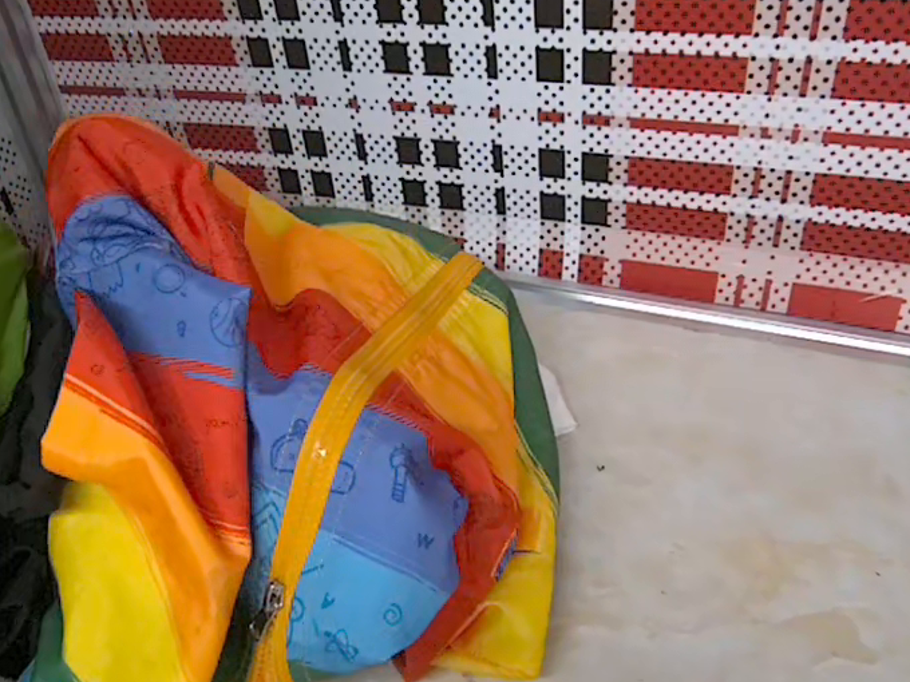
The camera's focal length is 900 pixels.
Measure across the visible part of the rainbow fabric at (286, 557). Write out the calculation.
Actual size ≈ 23.0 cm
Edge pixels: (51, 519), (551, 600)
Size in the image = √((551 − 51)² + (600 − 519)²) = 507 px
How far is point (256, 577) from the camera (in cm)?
37.2
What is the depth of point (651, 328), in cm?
59.3
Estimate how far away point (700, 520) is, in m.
0.48
